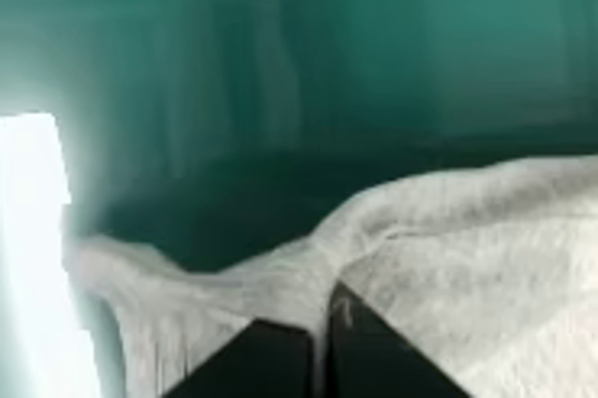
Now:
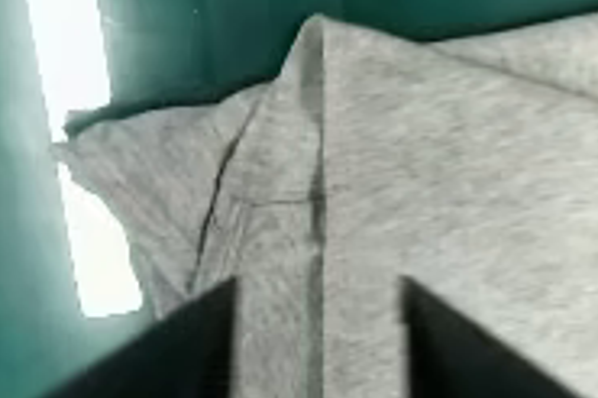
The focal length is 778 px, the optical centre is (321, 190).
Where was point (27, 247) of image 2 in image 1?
out of view
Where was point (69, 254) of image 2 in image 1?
out of view
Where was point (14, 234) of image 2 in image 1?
out of view
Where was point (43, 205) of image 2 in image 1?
out of view
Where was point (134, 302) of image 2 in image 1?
out of view
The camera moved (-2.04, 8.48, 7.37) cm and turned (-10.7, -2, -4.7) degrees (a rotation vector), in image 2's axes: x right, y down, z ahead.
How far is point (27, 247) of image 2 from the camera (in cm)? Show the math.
In image 1: out of view, so can't triangulate
Depth by eye ≈ 26.1 cm
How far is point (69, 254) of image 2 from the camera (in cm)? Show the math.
In image 1: out of view, so can't triangulate
Depth by eye ≈ 26.4 cm
